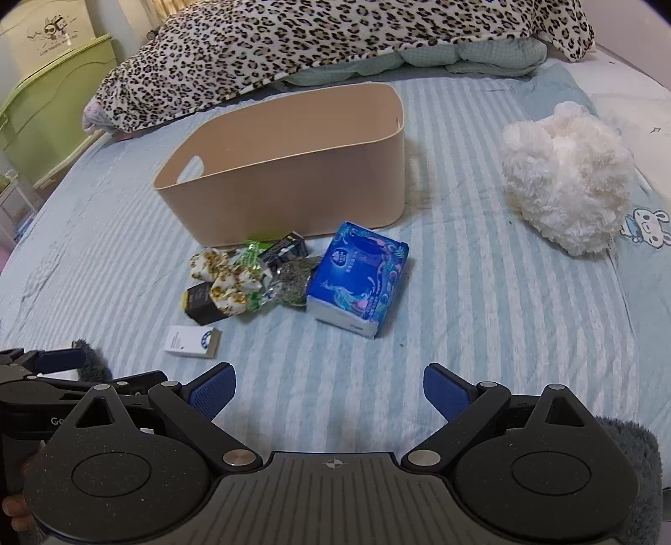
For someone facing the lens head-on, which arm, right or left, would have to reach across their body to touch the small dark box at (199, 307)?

left

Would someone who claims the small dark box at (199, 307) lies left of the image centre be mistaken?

no

